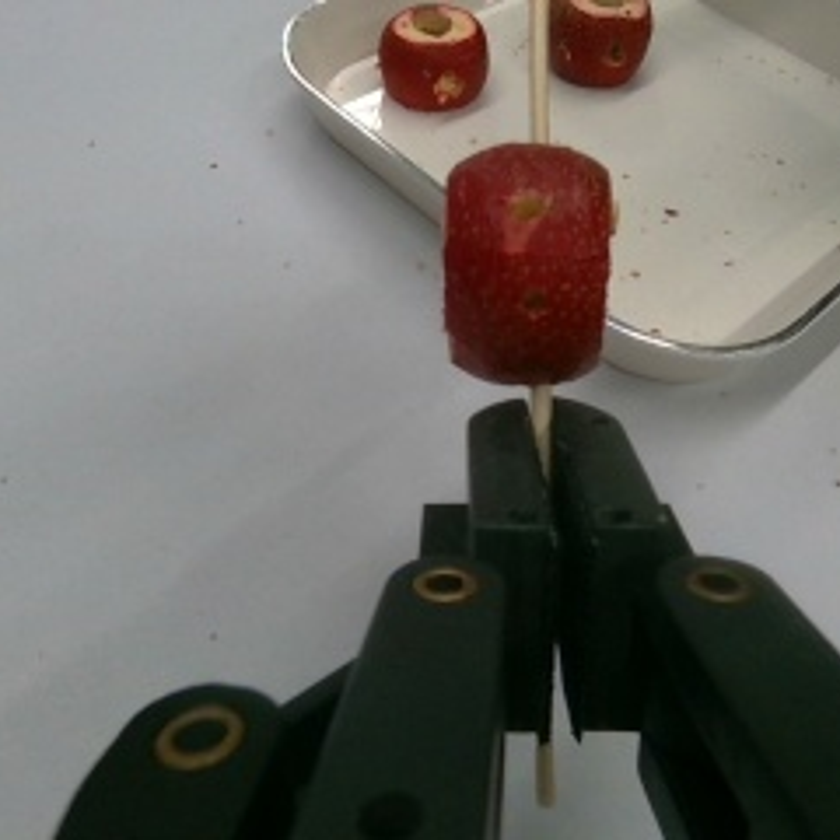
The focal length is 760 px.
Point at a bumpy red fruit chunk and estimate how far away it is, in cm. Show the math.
Position in the image: (526, 222)
Edges: (528, 145), (528, 383)
Apparent size = 383 − 145 = 238 px
Actual size ≈ 2.5 cm
Distance = focal length × actual size / apparent size = 760 × 2.5 / 238 = 8.0 cm
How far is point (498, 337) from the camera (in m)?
0.080
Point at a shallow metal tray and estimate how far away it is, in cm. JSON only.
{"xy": [799, 134], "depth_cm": 20.9}
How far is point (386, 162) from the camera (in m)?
0.176
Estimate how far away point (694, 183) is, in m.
0.194
